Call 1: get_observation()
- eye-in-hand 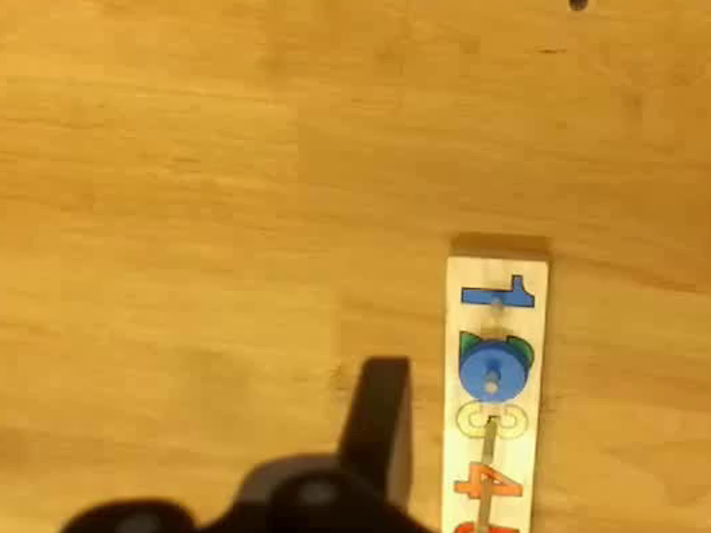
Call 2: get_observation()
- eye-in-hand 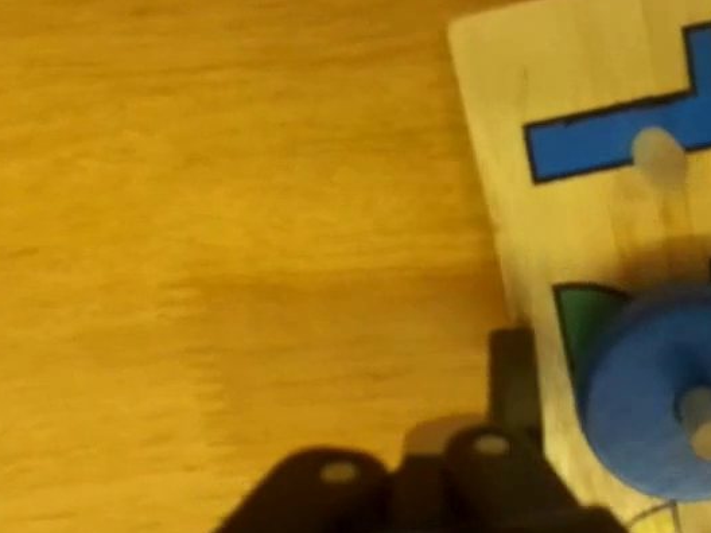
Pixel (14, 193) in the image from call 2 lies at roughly 176 millimetres from the camera.
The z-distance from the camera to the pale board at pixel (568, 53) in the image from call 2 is 152 millimetres.
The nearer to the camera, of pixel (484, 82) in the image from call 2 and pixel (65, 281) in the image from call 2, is pixel (484, 82) in the image from call 2.
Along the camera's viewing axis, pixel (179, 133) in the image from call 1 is 525 millimetres out.
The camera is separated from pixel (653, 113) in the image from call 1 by 467 millimetres.
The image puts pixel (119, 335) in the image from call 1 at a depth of 592 millimetres.
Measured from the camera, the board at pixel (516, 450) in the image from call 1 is 563 millimetres away.
